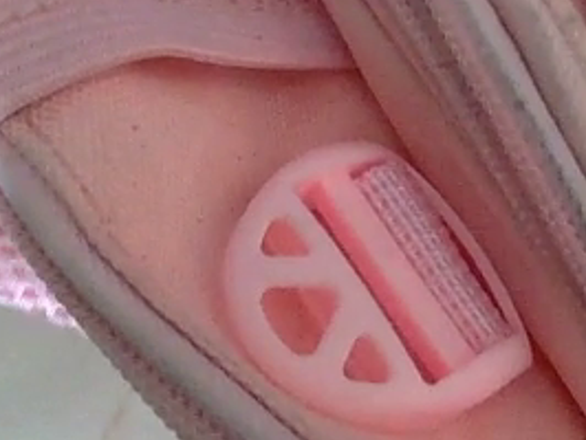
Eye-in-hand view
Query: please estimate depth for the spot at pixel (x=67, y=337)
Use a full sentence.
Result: The camera's distance to the spot at pixel (x=67, y=337) comes out to 15.7 cm.
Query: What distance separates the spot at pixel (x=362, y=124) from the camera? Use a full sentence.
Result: Measured from the camera, the spot at pixel (x=362, y=124) is 9.8 cm away.
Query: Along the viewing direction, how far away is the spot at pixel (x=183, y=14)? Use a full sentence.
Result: Along the camera's viewing axis, the spot at pixel (x=183, y=14) is 9.4 cm out.
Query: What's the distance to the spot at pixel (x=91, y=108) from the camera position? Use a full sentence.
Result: The spot at pixel (x=91, y=108) lies at roughly 8.8 cm from the camera.
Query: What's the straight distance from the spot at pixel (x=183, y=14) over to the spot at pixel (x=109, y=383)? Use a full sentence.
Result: The distance of the spot at pixel (x=183, y=14) from the spot at pixel (x=109, y=383) is about 8.6 cm.
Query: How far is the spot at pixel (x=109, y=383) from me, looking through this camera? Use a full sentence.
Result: Seen from the camera, the spot at pixel (x=109, y=383) lies at a depth of 15.9 cm.
